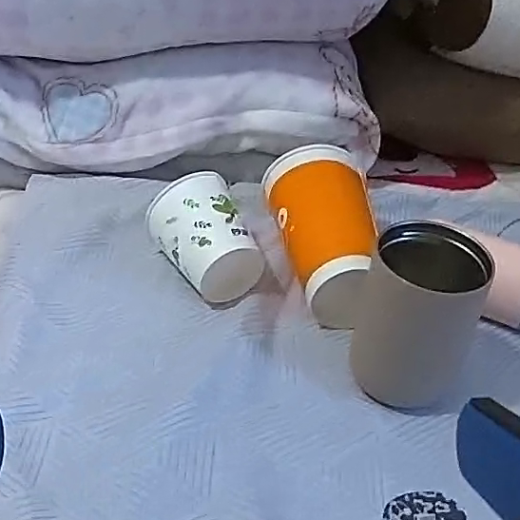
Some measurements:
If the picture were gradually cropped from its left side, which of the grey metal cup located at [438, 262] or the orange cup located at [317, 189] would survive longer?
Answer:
the grey metal cup
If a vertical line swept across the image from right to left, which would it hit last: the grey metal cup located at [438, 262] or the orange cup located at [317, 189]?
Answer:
the orange cup
